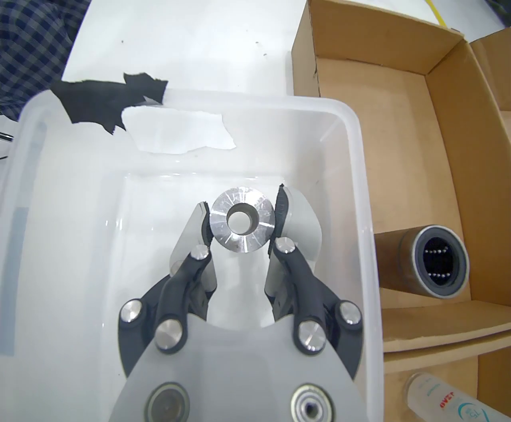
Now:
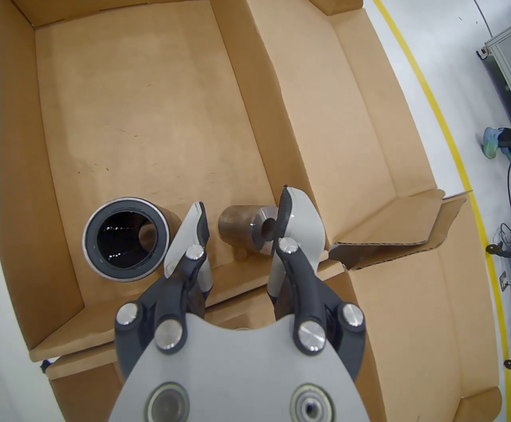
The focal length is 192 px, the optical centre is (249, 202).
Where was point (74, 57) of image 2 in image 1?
[327, 91]
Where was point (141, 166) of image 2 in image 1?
[370, 195]
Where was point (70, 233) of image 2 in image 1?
hidden
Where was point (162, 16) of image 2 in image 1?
[392, 80]
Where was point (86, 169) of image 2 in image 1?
hidden
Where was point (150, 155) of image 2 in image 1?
[377, 188]
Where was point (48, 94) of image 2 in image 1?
hidden
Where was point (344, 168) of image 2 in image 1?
out of view
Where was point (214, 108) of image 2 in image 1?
[427, 165]
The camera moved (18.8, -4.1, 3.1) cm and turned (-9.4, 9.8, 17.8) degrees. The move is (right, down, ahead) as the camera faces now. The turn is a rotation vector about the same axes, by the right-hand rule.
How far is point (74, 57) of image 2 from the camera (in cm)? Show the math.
In image 1: (327, 91)
Lens distortion: too large to triangulate
Estimated depth: about 18.1 cm
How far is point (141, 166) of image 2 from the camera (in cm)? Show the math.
In image 1: (370, 195)
Lens distortion: small
Without the rotation = (370, 195) rotated by (9.4, -9.8, -17.8) degrees = (320, 135)
Shift in x = 320 - 141 = 179 px
Pixels from centre = 320 - 249 = 71 px
Depth = (focal length * move right - pixels from centre * move ahead) / shift = (192 * 18.8 - 71 * 3.1) / 179 = (3609.6 - 220.1) / 179 = 3389.5 / 179 = 18.9 cm
